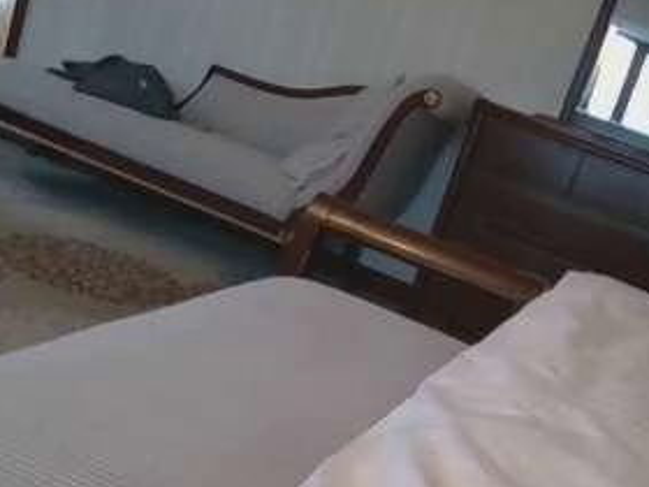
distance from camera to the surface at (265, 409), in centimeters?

101.4 cm

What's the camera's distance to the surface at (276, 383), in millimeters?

1104 mm

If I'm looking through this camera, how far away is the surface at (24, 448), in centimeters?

76.8 cm

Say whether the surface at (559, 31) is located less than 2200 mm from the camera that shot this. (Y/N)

N

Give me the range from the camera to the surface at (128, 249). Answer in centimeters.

308.2 cm

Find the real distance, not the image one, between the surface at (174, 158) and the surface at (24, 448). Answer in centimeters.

240.1 cm

